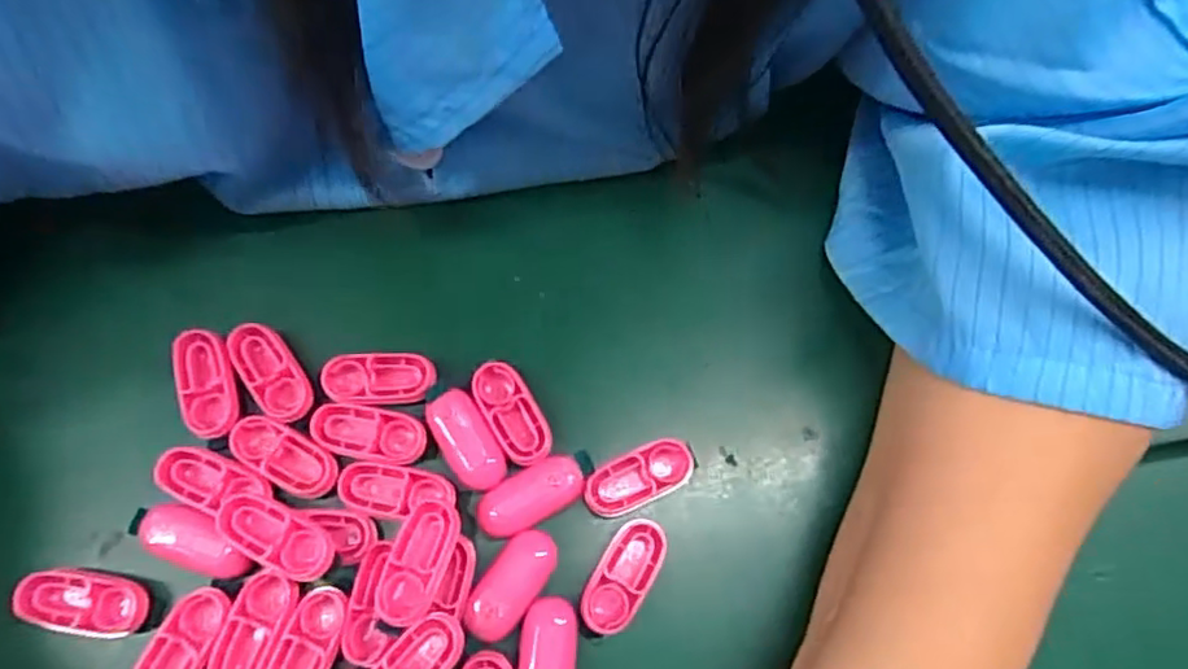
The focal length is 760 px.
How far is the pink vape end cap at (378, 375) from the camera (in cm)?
23.8
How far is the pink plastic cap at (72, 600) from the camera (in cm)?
21.6
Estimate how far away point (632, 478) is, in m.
0.227
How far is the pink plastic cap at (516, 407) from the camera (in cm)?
23.5
